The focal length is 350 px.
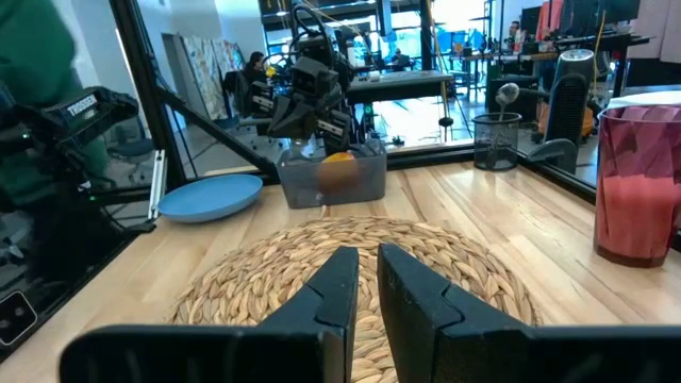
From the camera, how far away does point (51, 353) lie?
0.339 metres

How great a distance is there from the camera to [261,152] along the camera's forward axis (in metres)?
0.749

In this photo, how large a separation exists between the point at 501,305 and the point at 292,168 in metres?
0.379

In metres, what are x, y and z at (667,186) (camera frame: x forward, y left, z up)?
(0.329, -0.315, 0.007)

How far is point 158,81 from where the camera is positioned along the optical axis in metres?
0.691

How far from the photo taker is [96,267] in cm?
49.7

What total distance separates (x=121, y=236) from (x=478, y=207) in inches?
23.16

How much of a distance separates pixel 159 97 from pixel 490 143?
66.8 centimetres

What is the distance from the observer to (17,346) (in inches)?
14.05

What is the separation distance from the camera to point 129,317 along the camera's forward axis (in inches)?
15.04

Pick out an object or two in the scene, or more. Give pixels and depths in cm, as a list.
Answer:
- dark spoon (509, 96): 73.1 cm
- reddish round fruit (339, 169): 59.0 cm

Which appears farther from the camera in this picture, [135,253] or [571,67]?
[571,67]

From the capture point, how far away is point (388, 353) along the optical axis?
0.939 ft

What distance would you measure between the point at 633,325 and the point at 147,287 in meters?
0.512

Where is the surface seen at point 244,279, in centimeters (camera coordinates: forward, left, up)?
(41.2, 11.2, -10.1)

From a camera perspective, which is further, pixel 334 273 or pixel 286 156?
pixel 286 156

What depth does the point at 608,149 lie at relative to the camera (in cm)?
35.0

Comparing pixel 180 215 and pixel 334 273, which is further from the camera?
pixel 180 215
